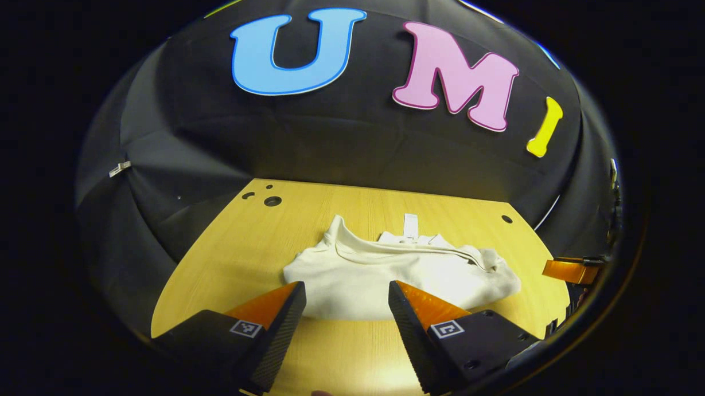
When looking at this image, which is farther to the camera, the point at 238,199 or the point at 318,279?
the point at 238,199

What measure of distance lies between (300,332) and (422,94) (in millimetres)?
609

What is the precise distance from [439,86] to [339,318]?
594mm

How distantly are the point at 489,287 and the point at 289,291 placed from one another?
14.42 inches

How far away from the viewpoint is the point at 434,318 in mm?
77

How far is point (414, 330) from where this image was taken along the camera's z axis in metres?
0.070

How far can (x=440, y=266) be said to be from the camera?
299 millimetres

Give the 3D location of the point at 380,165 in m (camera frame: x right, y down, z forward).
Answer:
(0.085, -0.110, 0.543)

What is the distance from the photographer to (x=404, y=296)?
0.112 m

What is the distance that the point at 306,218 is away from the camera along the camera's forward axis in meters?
0.473

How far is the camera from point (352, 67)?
1.041ft

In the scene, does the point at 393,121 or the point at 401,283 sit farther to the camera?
the point at 393,121

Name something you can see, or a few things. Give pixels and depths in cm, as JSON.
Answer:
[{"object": "wooden table", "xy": [233, 262], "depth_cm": 31.7}, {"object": "white tag", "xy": [409, 225], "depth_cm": 46.9}, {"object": "cream garment", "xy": [400, 274], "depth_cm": 29.3}]

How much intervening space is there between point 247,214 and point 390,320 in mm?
465

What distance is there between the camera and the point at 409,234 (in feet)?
1.430

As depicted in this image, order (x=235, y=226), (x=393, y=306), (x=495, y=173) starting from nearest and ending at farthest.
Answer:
(x=393, y=306)
(x=235, y=226)
(x=495, y=173)

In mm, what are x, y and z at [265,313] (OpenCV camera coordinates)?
(-53, 79, 82)

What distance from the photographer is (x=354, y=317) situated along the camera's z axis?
232 mm
